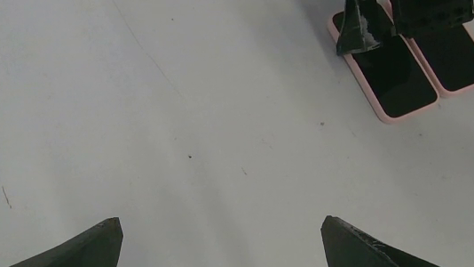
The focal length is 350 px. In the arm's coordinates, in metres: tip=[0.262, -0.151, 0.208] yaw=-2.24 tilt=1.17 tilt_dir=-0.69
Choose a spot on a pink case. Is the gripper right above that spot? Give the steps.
Pink case: pixel (353, 67)
Where the gripper would land: (213, 254)
Gap right in the picture ≈ 0.163 m
Gap up in the picture ≈ 0.213 m
Picture right, in the arm's axes = (cos(yaw), sin(yaw)) = (cos(-2.24), sin(-2.24)) = (-0.620, -0.784)
Picture up, in the arm's axes = (-sin(yaw), cos(yaw)) = (0.784, -0.620)
Move = gap right × picture right + gap up × picture up = 0.163 × (-0.620, -0.784) + 0.213 × (0.784, -0.620) = (0.066, -0.260) m
New position = tip + move = (0.262, -0.151) + (0.066, -0.260) = (0.328, -0.411) m
Distance to move = √(0.066² + (-0.260)²) = 0.268 m
Lined up (within 0.02 m)? 0.268 ≥ 0.02, so no
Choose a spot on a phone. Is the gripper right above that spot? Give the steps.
Phone: pixel (391, 76)
Where the gripper would land: (213, 254)
Gap right in the picture ≈ 0.206 m
Gap up in the picture ≈ 0.200 m
Picture right, in the arm's axes = (cos(yaw), sin(yaw)) = (cos(-2.24), sin(-2.24)) = (-0.620, -0.784)
Picture up, in the arm's axes = (-sin(yaw), cos(yaw)) = (0.784, -0.620)
Move = gap right × picture right + gap up × picture up = 0.206 × (-0.620, -0.784) + 0.200 × (0.784, -0.620) = (0.029, -0.286) m
New position = tip + move = (0.262, -0.151) + (0.029, -0.286) = (0.291, -0.437) m
Distance to move = √(0.029² + (-0.286)²) = 0.287 m
Lined up (within 0.02 m)? 0.287 ≥ 0.02, so no
